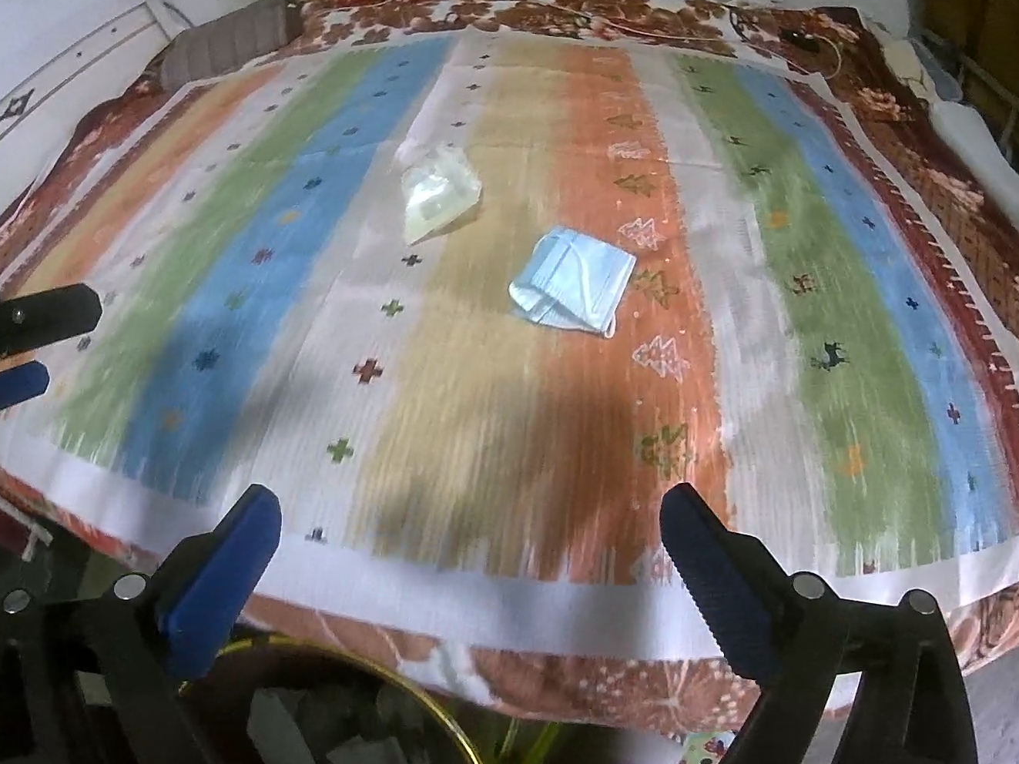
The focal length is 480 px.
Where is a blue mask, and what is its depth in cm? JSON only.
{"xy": [574, 279], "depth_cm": 30.4}
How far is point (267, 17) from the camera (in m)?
0.857
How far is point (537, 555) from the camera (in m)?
0.232
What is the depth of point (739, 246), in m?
0.358
